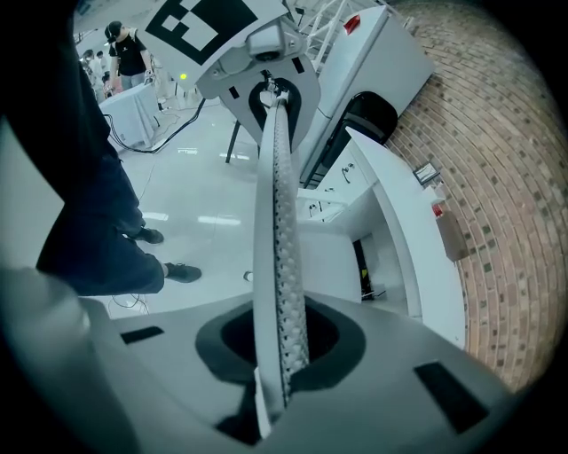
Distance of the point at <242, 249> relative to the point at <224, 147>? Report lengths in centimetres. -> I'd say 113.2 cm.
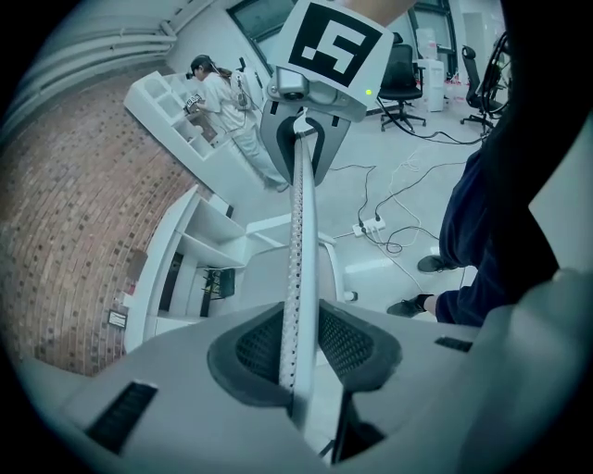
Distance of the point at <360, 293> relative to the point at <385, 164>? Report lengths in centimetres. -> I'd say 115.7 cm.
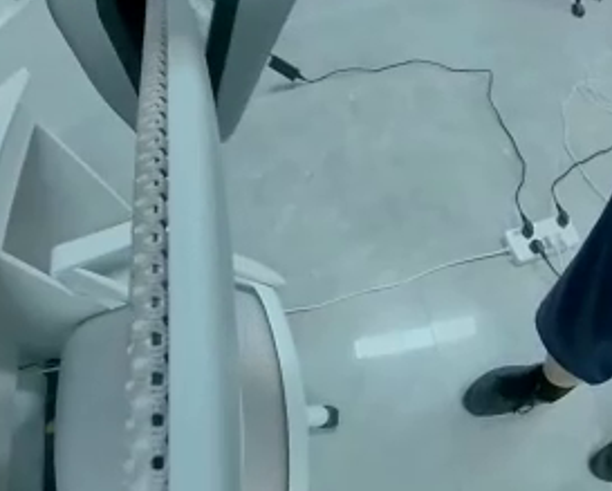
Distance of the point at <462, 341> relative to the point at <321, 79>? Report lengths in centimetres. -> I'd say 104.5 cm.
